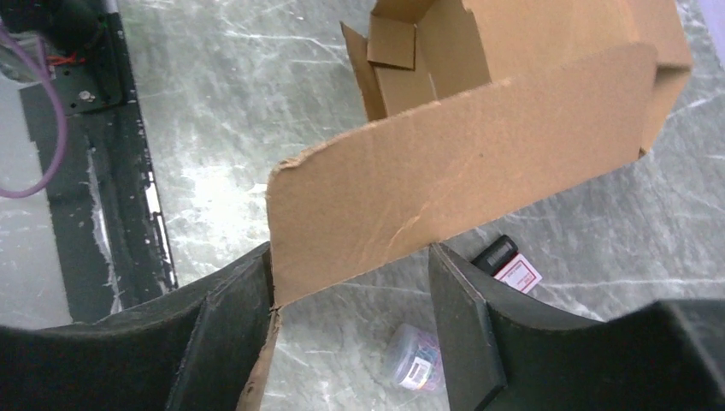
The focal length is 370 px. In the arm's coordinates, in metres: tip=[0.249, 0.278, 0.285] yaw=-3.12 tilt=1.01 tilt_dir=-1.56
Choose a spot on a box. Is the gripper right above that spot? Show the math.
Box: at (520, 90)
Where the gripper would land: (354, 250)
Error right in the picture ~ 0.057 m
Error up in the picture ~ 0.055 m
Picture right, in the arm's axes = (cos(yaw), sin(yaw)) = (cos(-3.12), sin(-3.12)) = (-1.000, -0.022)
Picture up, in the arm's axes = (-sin(yaw), cos(yaw)) = (0.022, -1.000)
Move = error right * picture right + error up * picture up = 0.057 * (-1.000, -0.022) + 0.055 * (0.022, -1.000) = (-0.056, -0.056) m
New position = tip + move = (0.249, 0.278) + (-0.056, -0.056) = (0.193, 0.222) m
Distance to move = sqrt((-0.056)**2 + (-0.056)**2) = 0.079 m
Lined up (within 0.02 m)? 0.079 >= 0.02, so no
